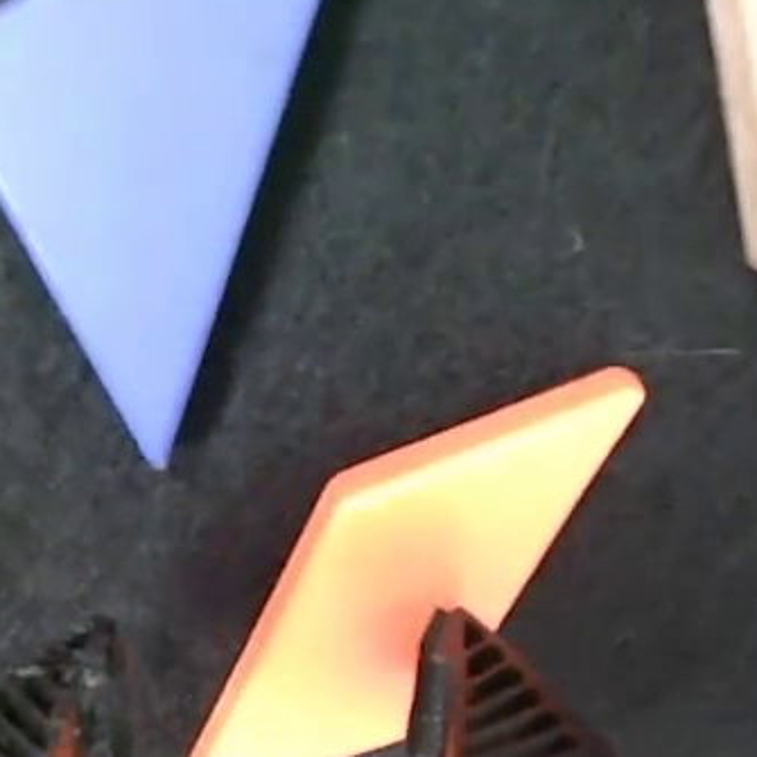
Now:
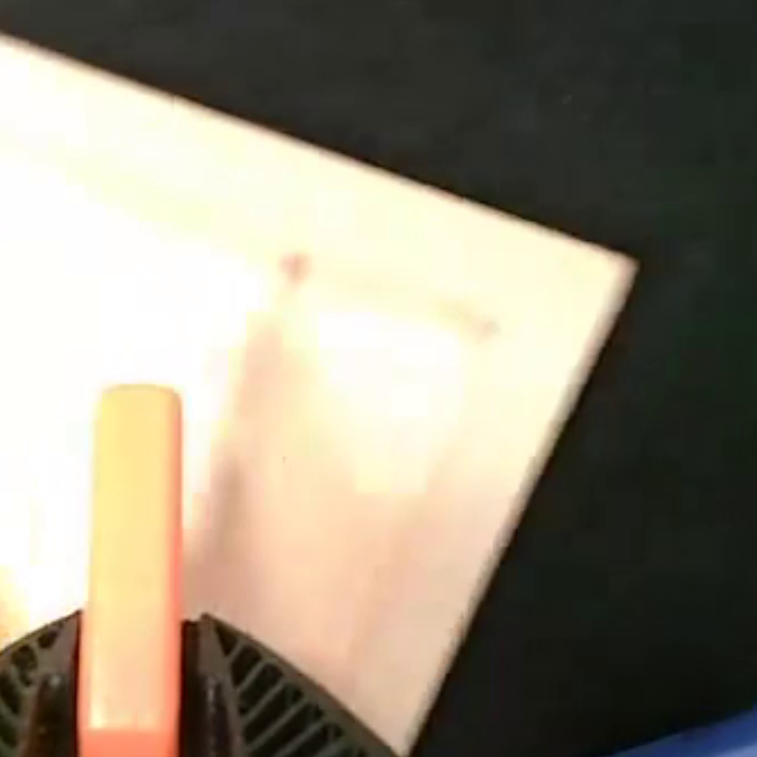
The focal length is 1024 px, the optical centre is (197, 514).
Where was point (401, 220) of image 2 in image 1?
out of view
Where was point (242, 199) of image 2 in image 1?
out of view
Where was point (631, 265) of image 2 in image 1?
out of view
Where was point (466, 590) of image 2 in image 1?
out of view
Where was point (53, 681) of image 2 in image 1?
on the gripper
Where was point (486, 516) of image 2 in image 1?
out of view
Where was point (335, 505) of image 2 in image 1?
out of view
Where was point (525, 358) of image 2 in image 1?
out of view
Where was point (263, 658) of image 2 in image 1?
on the gripper
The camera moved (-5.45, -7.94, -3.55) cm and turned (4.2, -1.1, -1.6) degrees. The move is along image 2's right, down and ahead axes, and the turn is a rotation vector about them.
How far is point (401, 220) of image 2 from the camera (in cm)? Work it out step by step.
In image 1: out of view, so can't triangulate
Estimated depth ≈ 11.6 cm
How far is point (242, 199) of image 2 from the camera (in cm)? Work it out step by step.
In image 1: out of view, so can't triangulate
Estimated depth ≈ 11.7 cm
